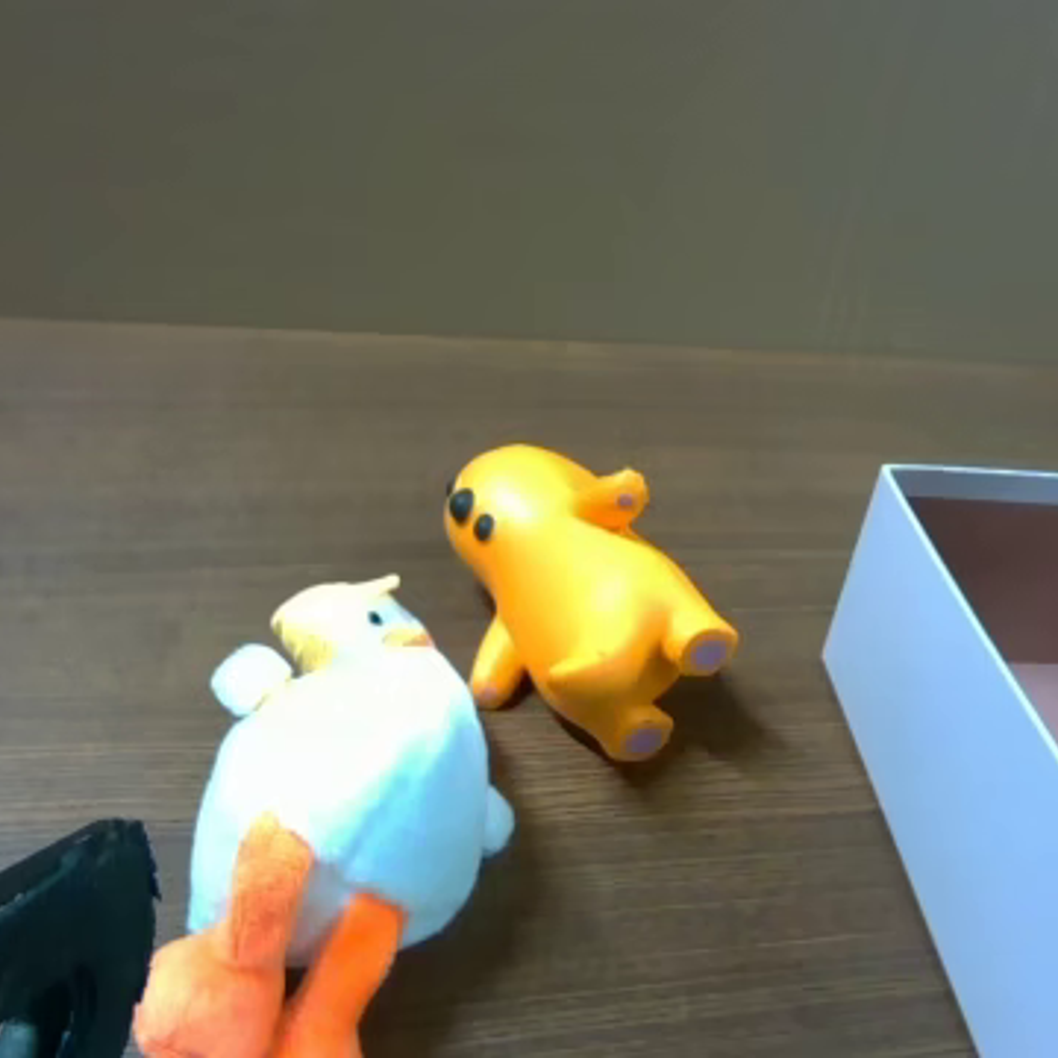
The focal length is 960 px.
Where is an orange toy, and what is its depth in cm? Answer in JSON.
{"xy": [603, 627], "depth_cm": 30.6}
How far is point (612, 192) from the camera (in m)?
0.571
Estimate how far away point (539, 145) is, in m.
0.549
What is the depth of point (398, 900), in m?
0.227
